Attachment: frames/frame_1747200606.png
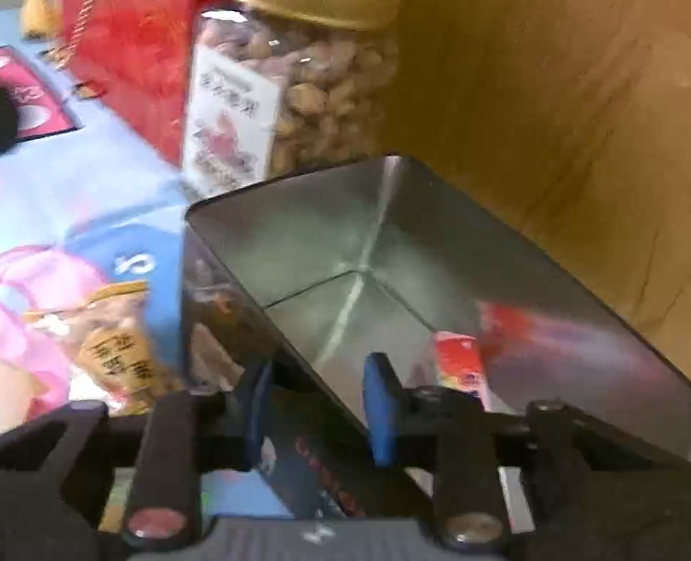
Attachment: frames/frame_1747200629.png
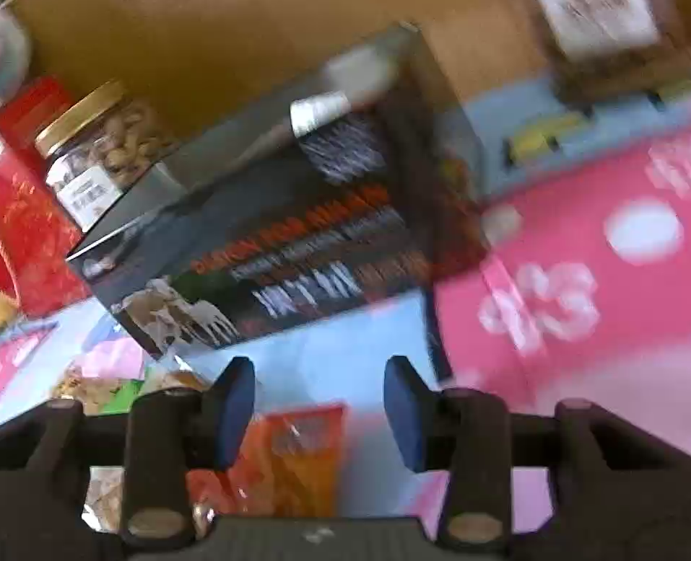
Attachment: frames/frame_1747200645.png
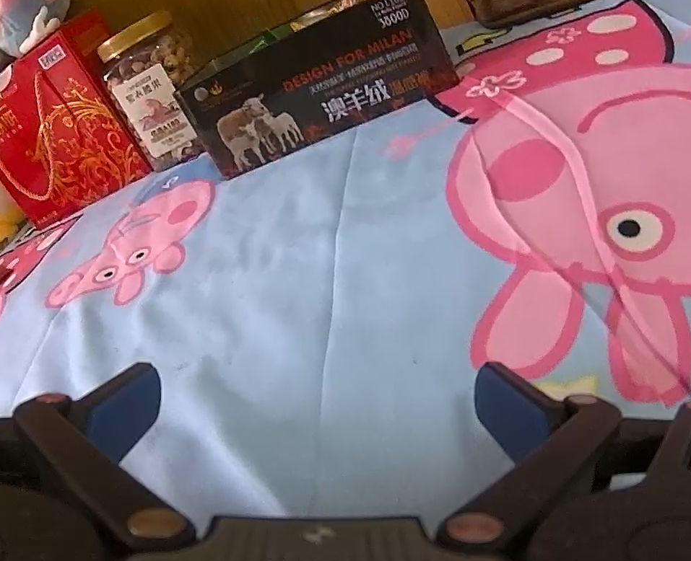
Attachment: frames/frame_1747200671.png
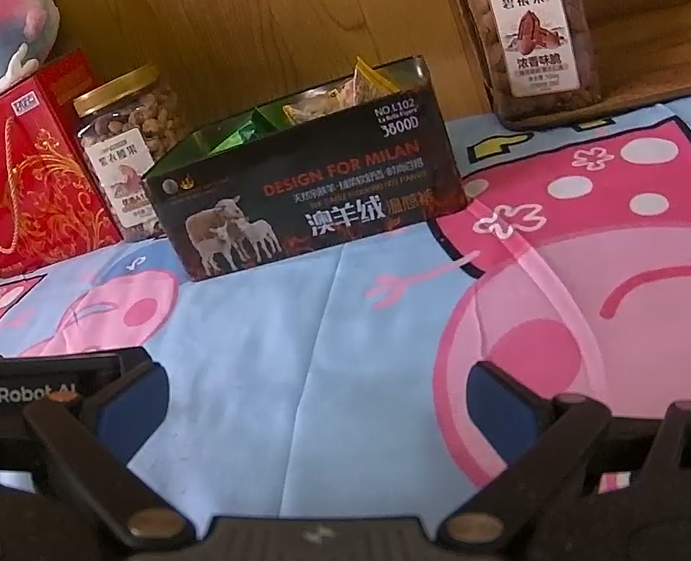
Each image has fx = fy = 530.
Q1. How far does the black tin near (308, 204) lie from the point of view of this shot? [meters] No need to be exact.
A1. Around 0.34m.

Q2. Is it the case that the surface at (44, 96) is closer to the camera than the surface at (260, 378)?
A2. No.

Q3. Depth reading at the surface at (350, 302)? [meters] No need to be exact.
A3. Around 0.29m.

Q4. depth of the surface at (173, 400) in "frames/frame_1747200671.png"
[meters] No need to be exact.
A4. Around 0.27m.

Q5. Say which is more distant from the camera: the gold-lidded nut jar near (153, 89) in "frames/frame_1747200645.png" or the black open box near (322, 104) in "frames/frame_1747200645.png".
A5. The gold-lidded nut jar.

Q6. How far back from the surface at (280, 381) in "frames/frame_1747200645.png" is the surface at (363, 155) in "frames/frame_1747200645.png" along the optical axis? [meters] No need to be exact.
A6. Around 0.12m.

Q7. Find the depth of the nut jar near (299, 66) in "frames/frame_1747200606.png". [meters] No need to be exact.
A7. Around 0.24m.

